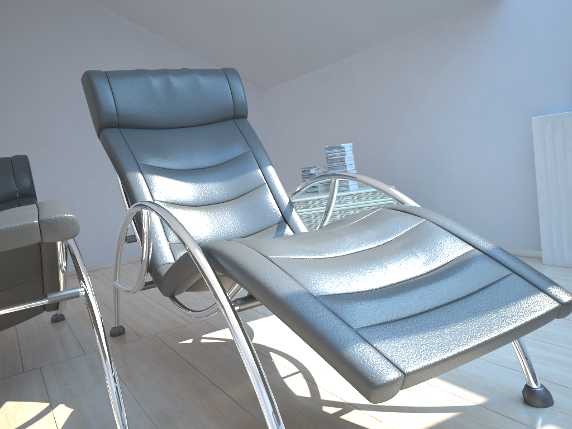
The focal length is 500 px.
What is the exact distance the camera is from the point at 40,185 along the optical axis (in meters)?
4.18

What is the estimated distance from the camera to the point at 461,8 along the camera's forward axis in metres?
3.00

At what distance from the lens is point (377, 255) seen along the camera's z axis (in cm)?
127

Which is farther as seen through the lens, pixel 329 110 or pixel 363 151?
pixel 329 110

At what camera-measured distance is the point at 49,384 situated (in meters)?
1.93

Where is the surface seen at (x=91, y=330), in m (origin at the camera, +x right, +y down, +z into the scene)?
(-1.01, 0.60, 2.58)

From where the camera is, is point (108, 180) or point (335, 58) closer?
point (335, 58)

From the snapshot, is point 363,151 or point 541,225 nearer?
point 541,225

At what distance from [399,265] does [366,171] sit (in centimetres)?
287

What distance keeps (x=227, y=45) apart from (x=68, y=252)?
2296 millimetres

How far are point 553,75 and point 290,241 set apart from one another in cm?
208

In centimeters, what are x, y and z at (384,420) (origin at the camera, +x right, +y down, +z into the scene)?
(27, 57, 136)

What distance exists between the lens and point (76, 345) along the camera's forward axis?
93.1 inches

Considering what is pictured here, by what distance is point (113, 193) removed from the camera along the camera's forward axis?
177 inches

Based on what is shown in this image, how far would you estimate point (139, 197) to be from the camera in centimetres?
194

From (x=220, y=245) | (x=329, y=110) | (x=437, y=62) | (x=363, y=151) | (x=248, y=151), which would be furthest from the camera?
(x=329, y=110)

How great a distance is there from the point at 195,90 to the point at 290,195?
26.9 inches

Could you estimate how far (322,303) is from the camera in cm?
103

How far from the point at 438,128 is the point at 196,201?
1.94 m

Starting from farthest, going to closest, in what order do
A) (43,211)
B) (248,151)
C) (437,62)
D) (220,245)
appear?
(437,62) → (248,151) → (220,245) → (43,211)

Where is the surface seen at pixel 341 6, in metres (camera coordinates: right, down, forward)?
(0.37, -1.40, 3.34)

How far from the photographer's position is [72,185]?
4308 mm

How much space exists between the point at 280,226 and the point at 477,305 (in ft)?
3.69
